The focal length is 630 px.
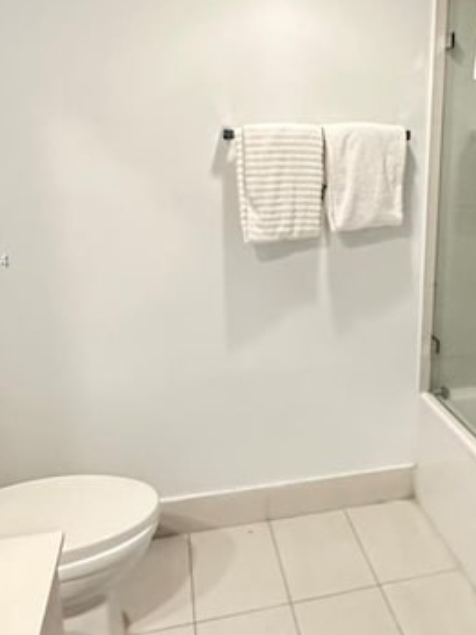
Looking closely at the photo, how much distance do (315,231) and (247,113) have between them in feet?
1.37

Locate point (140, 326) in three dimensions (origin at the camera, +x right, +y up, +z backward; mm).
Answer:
(-283, -16, -2085)

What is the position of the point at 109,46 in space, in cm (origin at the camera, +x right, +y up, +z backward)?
(-35, 78, -181)

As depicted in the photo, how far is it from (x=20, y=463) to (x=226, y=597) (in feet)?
2.50

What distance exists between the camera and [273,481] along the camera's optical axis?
2.33m

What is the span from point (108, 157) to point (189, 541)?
1315 mm

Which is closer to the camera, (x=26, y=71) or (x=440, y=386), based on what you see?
(x=26, y=71)

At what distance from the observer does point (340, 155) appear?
1.90 meters

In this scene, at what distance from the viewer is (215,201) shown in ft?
6.50

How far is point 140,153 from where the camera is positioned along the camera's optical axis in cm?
191

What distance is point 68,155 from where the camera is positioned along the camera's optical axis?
1.89m

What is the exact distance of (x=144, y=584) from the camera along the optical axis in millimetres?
2130

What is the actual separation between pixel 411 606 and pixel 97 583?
2.97 ft

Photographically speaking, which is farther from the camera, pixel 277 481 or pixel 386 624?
pixel 277 481

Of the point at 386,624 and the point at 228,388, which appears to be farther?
the point at 228,388

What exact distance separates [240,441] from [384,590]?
2.20 feet

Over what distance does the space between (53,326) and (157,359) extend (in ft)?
1.06

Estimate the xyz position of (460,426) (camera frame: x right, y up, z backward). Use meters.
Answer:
(0.75, -0.36, -2.03)

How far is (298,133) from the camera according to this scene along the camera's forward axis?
1861 millimetres

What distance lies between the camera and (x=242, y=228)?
1.98 m

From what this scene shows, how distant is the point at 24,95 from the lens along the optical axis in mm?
1831
